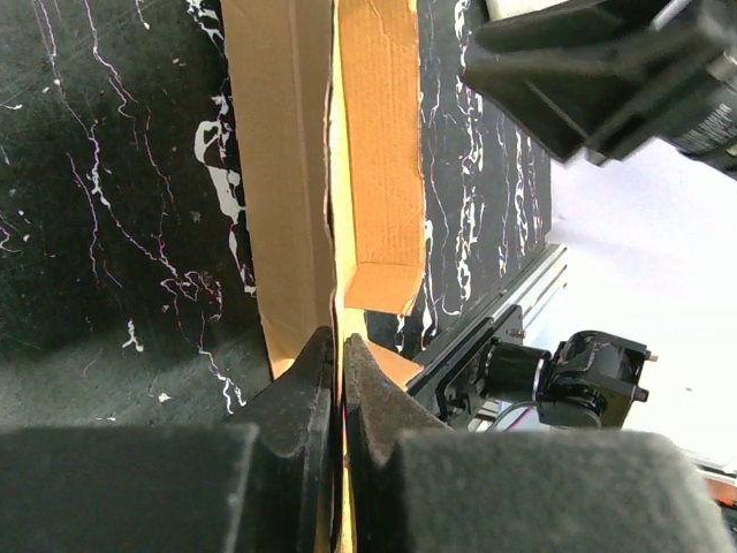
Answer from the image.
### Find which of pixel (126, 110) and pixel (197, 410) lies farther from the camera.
Pixel (197, 410)

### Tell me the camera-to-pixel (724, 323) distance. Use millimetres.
About 667mm

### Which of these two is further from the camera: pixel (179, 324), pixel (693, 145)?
Pixel (693, 145)

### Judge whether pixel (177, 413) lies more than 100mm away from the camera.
Yes

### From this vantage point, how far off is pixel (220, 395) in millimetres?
About 259mm

